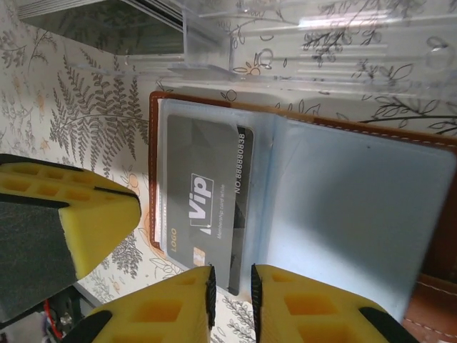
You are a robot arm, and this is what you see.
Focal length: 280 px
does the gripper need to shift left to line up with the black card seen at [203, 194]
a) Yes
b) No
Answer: a) Yes
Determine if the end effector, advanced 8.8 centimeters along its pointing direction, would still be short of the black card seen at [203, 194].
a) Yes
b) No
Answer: b) No
